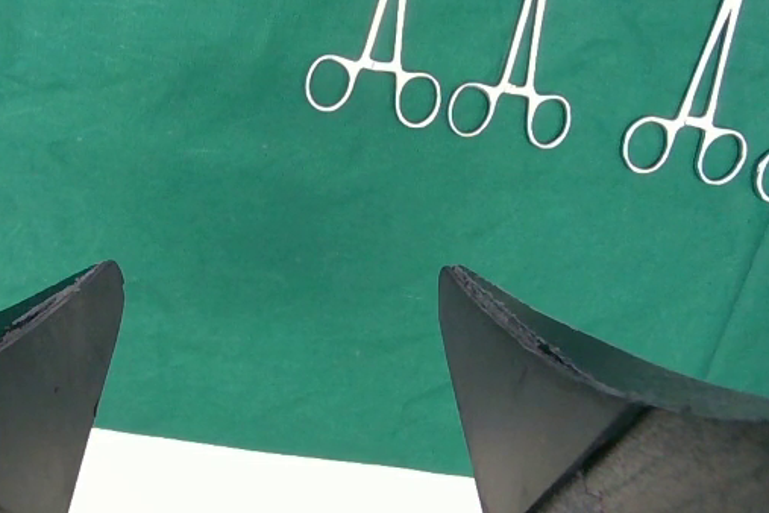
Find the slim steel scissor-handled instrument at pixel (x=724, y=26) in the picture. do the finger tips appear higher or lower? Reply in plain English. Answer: In the picture, the finger tips appear lower than the slim steel scissor-handled instrument at pixel (x=724, y=26).
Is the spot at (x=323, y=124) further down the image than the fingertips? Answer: No.
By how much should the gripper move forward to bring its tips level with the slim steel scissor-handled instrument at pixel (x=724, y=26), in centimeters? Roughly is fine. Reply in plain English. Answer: The along-axis distance from the fingertips to the slim steel scissor-handled instrument at pixel (x=724, y=26) works out to 19 centimeters.
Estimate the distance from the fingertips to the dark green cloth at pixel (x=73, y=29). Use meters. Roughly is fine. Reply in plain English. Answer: The distance separating the dark green cloth at pixel (x=73, y=29) from the fingertips is 0.20 meters.
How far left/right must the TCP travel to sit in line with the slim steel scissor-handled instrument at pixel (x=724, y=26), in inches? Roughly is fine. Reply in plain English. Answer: Laterally, the slim steel scissor-handled instrument at pixel (x=724, y=26) lies away from the gripper tips by 9 inches right.
